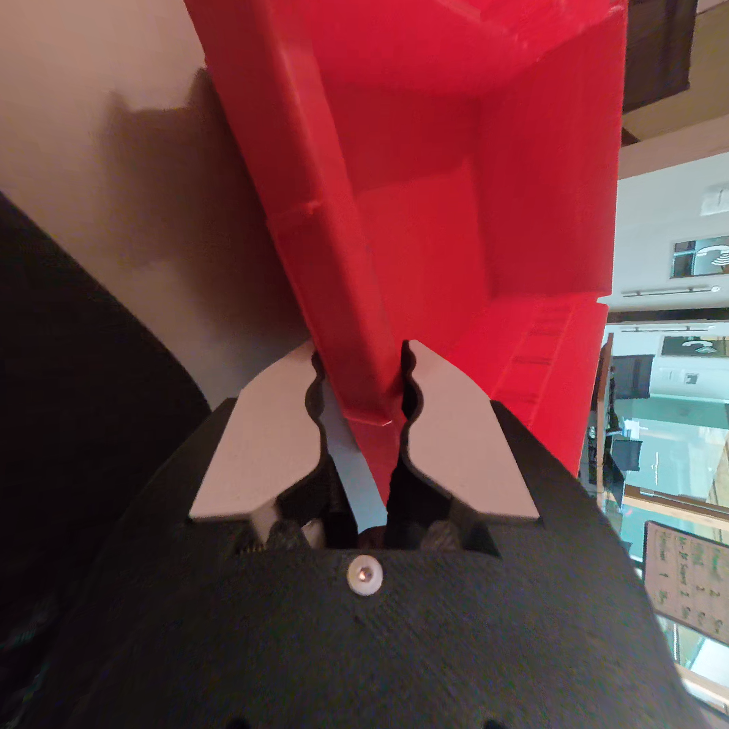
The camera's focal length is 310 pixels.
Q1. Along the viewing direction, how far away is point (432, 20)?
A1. The depth is 13.5 centimeters.

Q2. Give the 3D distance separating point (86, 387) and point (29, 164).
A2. Looks like 5.8 centimeters.

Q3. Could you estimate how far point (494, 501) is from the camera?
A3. About 6.5 centimeters from the camera.

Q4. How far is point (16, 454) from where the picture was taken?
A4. Roughly 6.4 centimeters from the viewpoint.

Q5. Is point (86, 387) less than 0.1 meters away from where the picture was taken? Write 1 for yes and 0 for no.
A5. 1

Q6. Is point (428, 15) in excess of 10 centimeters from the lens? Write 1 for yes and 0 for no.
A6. 1

